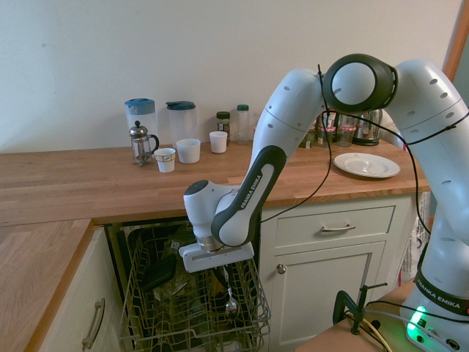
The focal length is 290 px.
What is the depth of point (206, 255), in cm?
81.9
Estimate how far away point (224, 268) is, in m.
0.847
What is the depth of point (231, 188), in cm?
75.5
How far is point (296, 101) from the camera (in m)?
0.589
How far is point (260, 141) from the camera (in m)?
0.628
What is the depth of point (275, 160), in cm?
60.8
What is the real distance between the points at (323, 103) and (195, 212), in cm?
39.0
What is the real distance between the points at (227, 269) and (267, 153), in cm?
40.7
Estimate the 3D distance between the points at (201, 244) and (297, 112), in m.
0.420
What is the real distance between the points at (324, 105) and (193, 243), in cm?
49.2
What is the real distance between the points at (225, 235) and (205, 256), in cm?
20.2
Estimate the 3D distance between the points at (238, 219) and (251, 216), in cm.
2.9
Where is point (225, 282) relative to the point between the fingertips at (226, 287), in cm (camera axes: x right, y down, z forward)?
-0.4, -1.5, -0.6
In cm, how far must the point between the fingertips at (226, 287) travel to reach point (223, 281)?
3.5
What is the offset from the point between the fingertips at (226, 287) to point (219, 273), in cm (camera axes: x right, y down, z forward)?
-2.0, -5.2, -3.6
